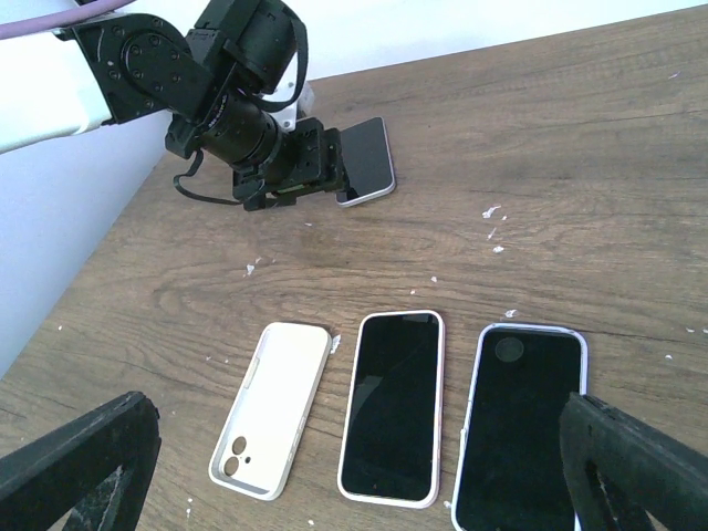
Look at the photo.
nearer of pixel (166, 76) and the pink-rimmed phone located at (393, 406) - Pixel (166, 76)
dist pixel (225, 93) to pixel (460, 386) - 28.7 cm
greater camera distance (pixel (225, 93), pixel (391, 93)) - Pixel (391, 93)
